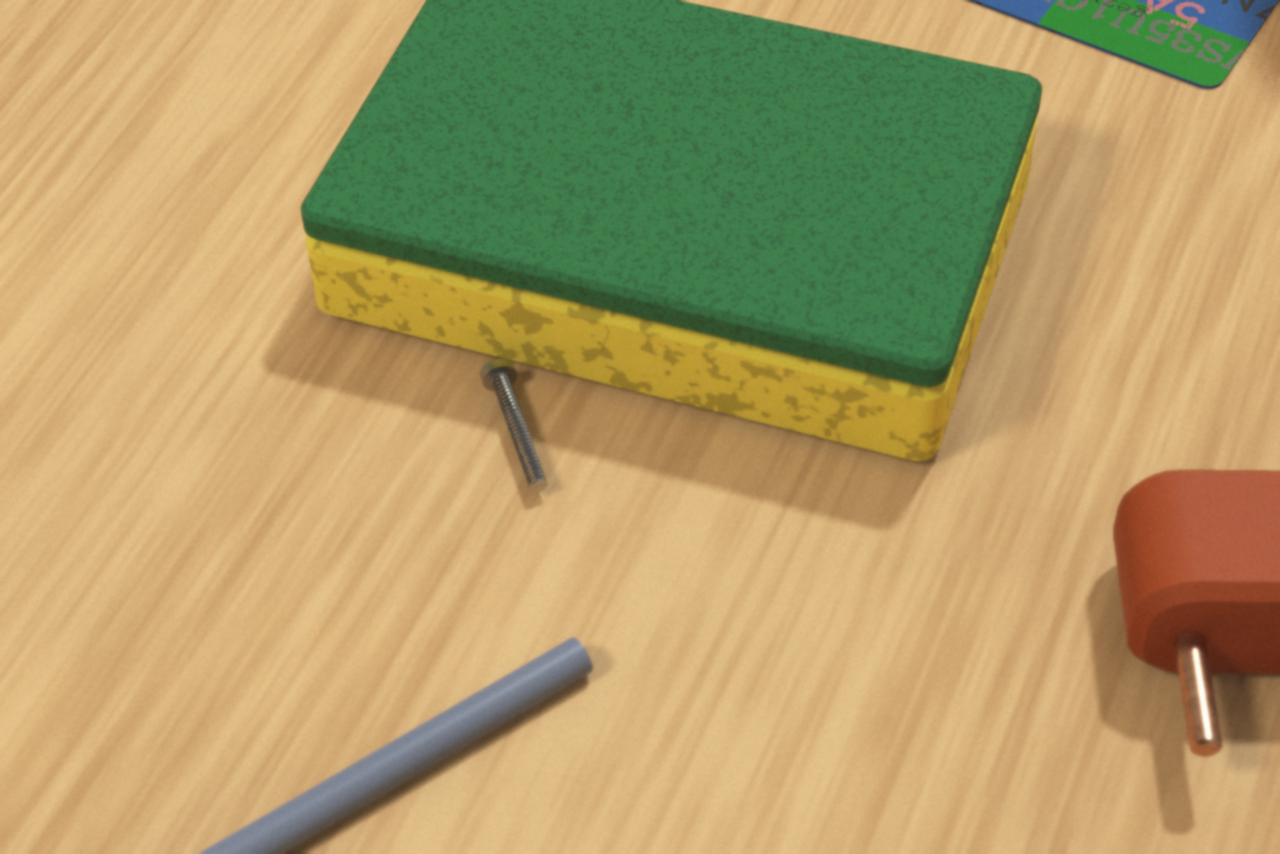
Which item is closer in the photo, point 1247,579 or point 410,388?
point 1247,579

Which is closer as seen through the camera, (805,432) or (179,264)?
(805,432)

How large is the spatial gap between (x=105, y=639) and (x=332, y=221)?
0.241 ft

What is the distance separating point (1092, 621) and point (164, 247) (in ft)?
0.55

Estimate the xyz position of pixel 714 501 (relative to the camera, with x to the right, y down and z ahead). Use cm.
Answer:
(1.1, 1.1, 35.9)

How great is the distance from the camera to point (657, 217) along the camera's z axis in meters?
0.36

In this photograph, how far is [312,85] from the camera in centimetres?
42.1

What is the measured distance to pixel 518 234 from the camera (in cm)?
36.2

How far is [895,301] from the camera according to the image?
13.85 inches

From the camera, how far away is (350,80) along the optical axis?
422 millimetres

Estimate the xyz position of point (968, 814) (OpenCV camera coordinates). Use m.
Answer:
(0.045, 0.054, 0.323)

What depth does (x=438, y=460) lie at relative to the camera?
0.36 meters

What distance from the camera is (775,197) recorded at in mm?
366

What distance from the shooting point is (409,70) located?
38.7 cm

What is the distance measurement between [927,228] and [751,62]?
4.7 cm

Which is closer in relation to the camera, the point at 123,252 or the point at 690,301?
the point at 690,301

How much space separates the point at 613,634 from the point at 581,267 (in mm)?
57
